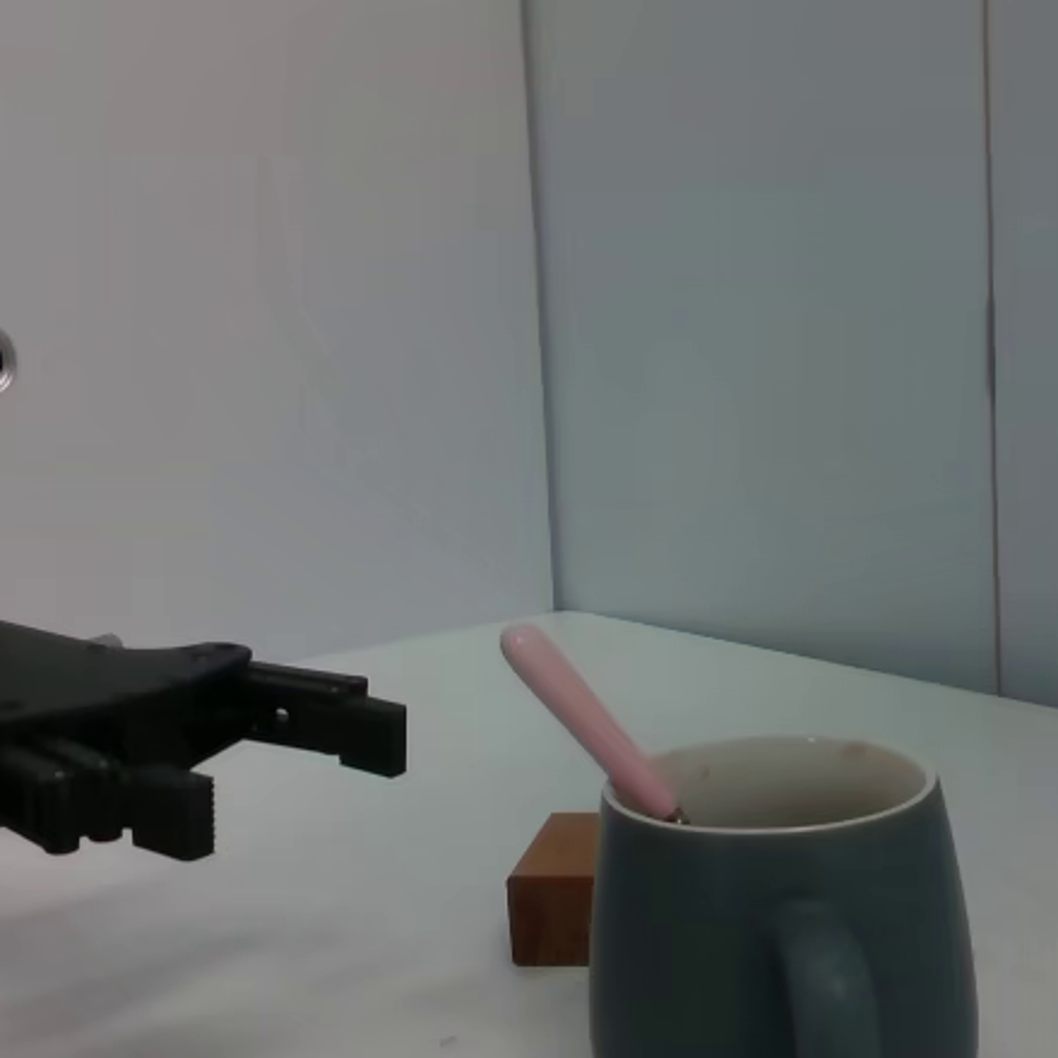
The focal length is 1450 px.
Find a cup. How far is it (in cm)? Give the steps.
Pixel: (780, 965)
Edge pixels: (590, 944), (972, 944)
Apparent size = 972 - 590 = 382 px
Actual size: about 8.6 cm
Distance = focal length * actual size / apparent size = 1450 * 8.6 / 382 = 32.6 cm
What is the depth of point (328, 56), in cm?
89.5
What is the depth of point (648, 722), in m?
0.744
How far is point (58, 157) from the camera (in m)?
0.803
